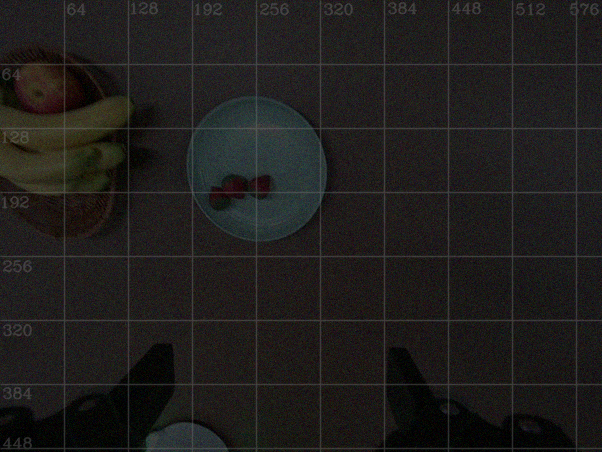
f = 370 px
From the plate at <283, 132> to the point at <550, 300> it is 44.7 cm.
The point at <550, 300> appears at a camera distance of 51.6 cm.
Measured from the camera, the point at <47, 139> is 46.3 cm away.
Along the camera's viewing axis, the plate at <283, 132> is 49.9 cm out.
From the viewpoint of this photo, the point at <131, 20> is 49.1 cm away.
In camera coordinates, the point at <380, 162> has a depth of 49.7 cm.
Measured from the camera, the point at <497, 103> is 45.4 cm away.
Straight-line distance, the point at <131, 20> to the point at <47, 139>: 19.6 cm.
